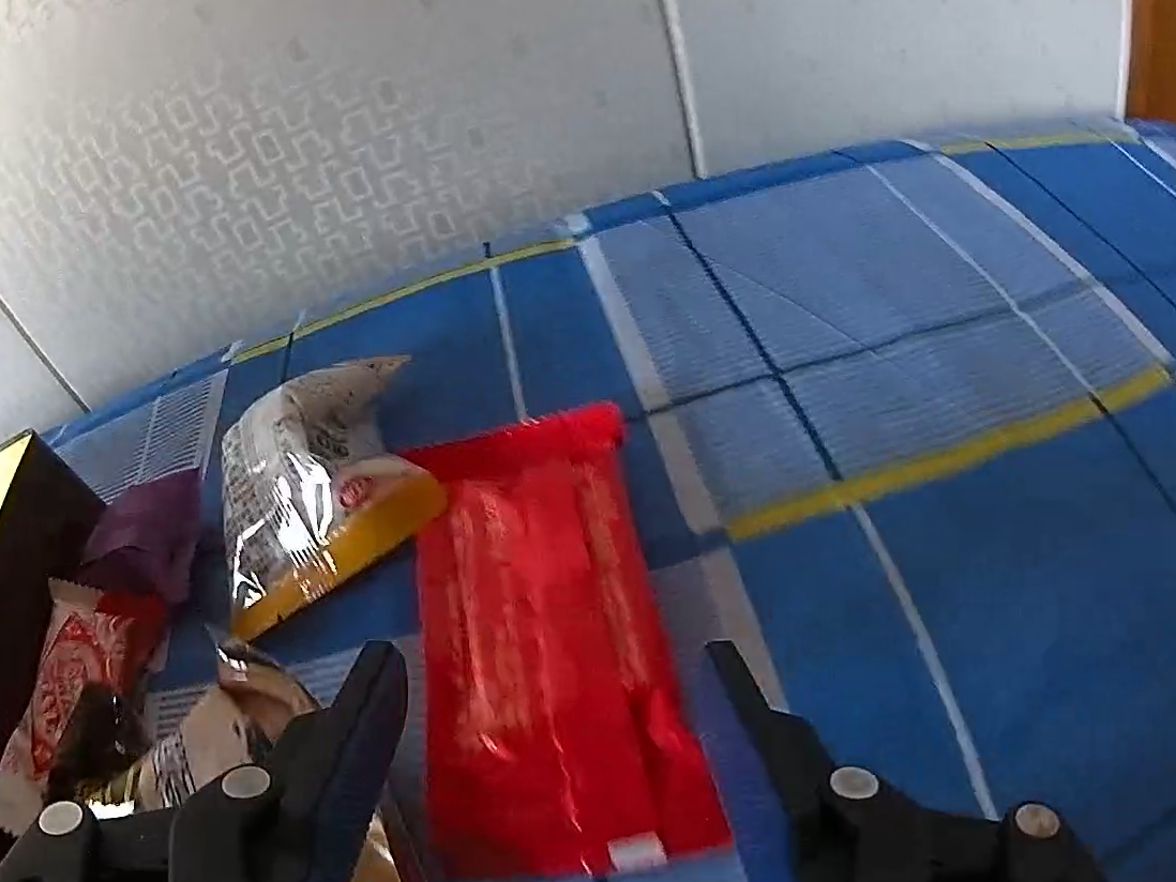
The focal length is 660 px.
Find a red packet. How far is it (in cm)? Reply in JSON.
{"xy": [564, 761], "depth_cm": 12.3}
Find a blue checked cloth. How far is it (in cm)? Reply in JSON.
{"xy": [1023, 447], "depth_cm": 14.7}
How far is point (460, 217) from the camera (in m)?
0.32
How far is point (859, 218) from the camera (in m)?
0.23
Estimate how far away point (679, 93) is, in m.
0.28
